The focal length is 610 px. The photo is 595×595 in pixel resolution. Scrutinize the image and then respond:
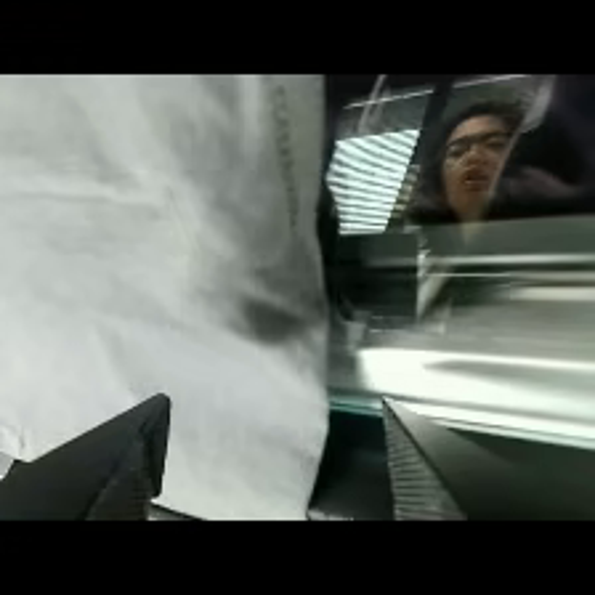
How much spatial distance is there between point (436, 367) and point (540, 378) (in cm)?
2.7

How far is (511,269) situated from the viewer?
5.20 inches

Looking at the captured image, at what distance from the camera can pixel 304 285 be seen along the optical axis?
0.155 meters

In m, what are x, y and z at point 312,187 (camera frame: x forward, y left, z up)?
(0.128, -0.011, 0.030)

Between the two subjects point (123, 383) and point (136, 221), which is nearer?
point (136, 221)

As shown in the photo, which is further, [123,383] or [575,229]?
[123,383]

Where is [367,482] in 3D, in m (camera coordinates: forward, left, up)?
(0.195, -0.035, -0.048)

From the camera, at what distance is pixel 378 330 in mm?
168

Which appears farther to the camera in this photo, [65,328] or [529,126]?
[65,328]

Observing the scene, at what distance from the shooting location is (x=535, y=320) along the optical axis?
143 millimetres

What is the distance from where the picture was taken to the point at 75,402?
26.7 centimetres

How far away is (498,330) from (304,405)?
6.2 cm

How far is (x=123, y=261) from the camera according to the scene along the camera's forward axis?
0.594 ft

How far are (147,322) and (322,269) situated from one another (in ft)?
0.245

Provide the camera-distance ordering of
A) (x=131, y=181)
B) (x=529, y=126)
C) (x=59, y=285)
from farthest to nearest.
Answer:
(x=59, y=285), (x=131, y=181), (x=529, y=126)

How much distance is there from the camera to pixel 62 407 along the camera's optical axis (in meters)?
0.275

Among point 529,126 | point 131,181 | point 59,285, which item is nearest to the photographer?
point 529,126

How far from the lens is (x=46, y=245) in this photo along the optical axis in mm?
189

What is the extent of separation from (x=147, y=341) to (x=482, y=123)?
137 millimetres

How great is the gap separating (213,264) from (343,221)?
4.0cm

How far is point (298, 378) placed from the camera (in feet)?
0.622

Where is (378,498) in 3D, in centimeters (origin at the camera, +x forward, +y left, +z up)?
(19.1, -3.7, -5.3)

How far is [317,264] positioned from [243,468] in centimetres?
10.1
